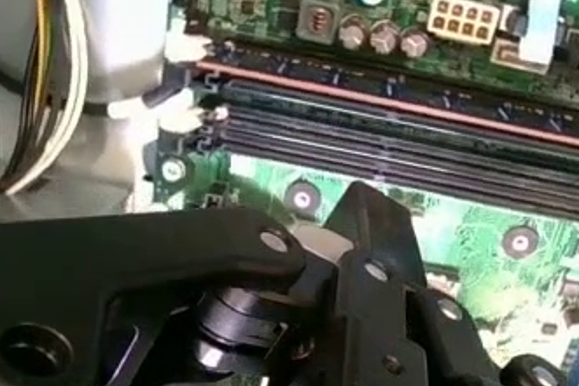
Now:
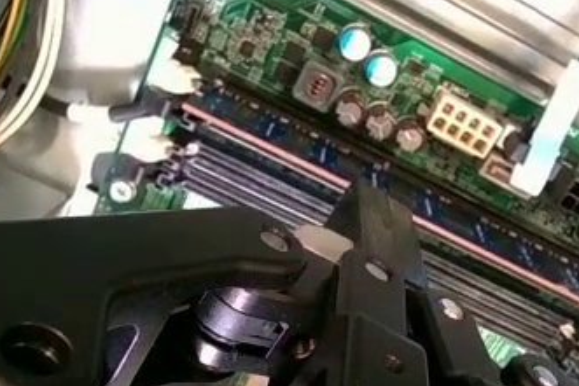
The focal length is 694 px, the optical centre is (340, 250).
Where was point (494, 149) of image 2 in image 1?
[497, 32]
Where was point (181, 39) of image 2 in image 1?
[186, 15]
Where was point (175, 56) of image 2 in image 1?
[186, 31]
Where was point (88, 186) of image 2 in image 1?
[144, 177]
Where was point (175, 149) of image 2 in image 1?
[206, 114]
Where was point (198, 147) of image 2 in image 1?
[227, 109]
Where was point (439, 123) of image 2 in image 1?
[439, 22]
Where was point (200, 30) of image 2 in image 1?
[202, 2]
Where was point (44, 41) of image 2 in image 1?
[73, 54]
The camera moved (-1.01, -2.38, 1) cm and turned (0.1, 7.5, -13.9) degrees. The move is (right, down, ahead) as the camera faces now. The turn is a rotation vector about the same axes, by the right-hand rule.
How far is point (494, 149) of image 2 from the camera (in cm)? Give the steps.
Match in image 1: (497, 32)
Lens distortion: small
Corrected for the turn = (497, 32) rotated by (-0.1, -7.5, 13.9) degrees = (451, 71)
Parallax in y = 71 - 149 = -78 px
Pixels from centre = 71 - 250 = -179 px
Depth = (focal length * move down - pixels from centre * move ahead) / parallax = (694 * (-2.38) - (-179) * 1) / (-78) = (-1651.72 - (-179)) / (-78) = -1472.72 / (-78) = 18.9 cm
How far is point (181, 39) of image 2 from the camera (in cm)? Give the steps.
Match in image 1: (186, 15)
Lens distortion: small
Corrected for the turn = (186, 15) rotated by (-0.1, -7.5, 13.9) degrees = (152, -34)
Parallax in y = -34 - 39 = -73 px
Pixels from centre = -34 - 250 = -284 px
Depth = (focal length * move down - pixels from centre * move ahead) / parallax = (694 * (-2.38) - (-284) * 1) / (-73) = (-1651.72 - (-284)) / (-73) = -1367.72 / (-73) = 18.7 cm
